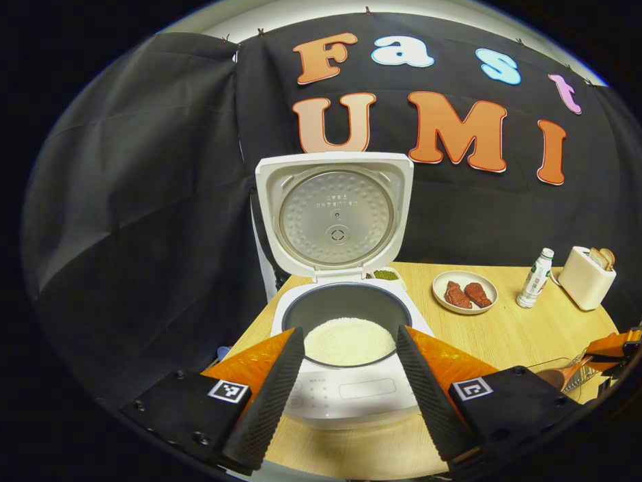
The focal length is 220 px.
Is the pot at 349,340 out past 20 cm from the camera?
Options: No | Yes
Yes
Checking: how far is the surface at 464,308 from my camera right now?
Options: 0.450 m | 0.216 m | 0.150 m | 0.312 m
0.450 m
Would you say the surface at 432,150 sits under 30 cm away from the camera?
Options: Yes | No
No
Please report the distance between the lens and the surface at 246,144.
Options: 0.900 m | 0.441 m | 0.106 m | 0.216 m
0.900 m
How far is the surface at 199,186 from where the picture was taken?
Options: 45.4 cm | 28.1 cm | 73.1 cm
73.1 cm
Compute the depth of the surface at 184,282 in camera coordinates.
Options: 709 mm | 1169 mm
709 mm
